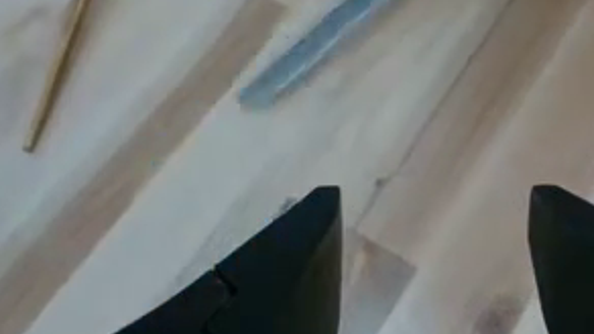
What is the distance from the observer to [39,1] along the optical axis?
408 mm

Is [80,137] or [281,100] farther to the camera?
[80,137]

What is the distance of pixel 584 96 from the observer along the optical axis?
0.278 meters

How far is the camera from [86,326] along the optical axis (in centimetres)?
30.1

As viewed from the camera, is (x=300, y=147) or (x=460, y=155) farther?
(x=300, y=147)

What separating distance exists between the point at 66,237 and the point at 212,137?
0.081 metres

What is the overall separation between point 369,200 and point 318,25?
0.340ft

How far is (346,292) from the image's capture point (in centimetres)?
27.3

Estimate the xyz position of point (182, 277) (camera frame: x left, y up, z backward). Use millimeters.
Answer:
(48, -47, -298)

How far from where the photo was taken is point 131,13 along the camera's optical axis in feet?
1.251

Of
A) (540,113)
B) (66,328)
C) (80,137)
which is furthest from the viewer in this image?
(80,137)

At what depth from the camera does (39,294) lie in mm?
315

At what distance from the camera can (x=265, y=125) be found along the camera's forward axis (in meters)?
0.321

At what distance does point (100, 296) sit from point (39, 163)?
0.085 metres

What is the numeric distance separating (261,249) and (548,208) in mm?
43

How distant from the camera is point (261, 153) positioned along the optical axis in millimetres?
314

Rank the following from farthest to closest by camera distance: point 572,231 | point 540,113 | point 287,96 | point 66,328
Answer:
point 287,96
point 66,328
point 540,113
point 572,231

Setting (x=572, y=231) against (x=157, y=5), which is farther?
(x=157, y=5)

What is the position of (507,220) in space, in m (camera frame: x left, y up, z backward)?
(-0.086, -0.022, -0.265)

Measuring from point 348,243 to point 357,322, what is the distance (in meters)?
0.033

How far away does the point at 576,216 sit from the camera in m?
0.089

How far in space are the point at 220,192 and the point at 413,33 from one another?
0.395 feet

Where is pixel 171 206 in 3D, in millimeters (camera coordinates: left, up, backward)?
(56, -17, -315)
